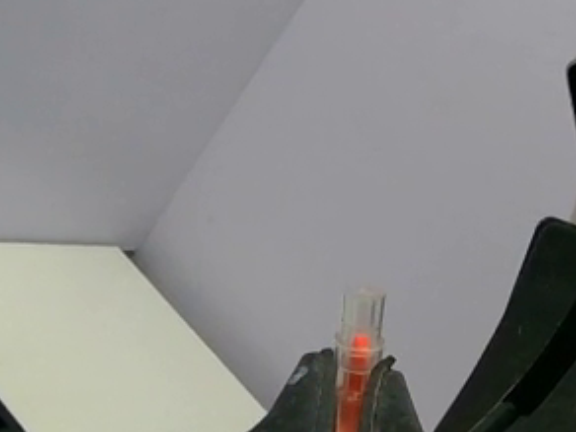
pixel (72, 66) / pixel (318, 18) distance (metres)	0.298
distance pixel (18, 79) to pixel (40, 391) (metres)	0.282
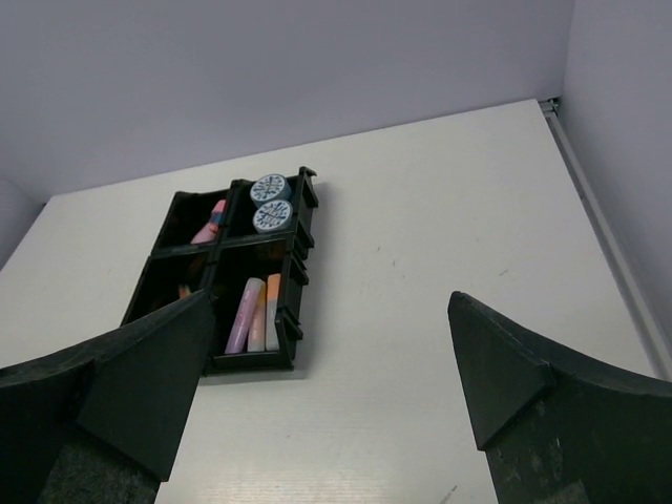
pixel (642, 353) / pixel (284, 443) distance (metres)	0.408
distance pixel (324, 470) to pixel (109, 266) (metres)	0.565
